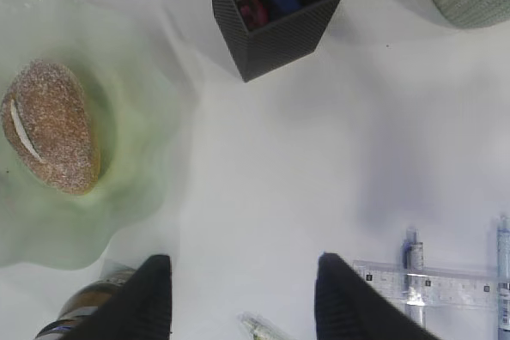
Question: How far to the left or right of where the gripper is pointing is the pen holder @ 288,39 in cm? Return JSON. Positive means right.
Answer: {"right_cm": 3.5}

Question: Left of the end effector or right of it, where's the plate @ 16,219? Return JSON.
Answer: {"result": "left"}

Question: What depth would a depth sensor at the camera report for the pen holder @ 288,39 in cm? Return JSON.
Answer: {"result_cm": 31.7}

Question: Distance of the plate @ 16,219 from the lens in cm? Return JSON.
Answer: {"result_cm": 35.5}

